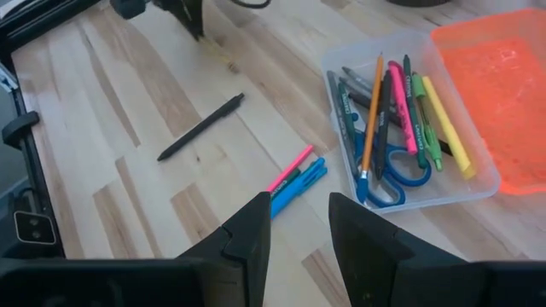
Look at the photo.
the pink pen near (395, 71) offset above or below gripper aim (wrist camera): 1.3 inches up
sideways move to the scissors near (395, 179): 4.6 inches to the right
gripper lateral delta to the pink pen near (395, 71): 5.5 inches to the right
end effector tip to the blue pen near (316, 170) distance: 8.2 inches
fingertip approach offset of the pink pen near (395, 71): 10.3 inches
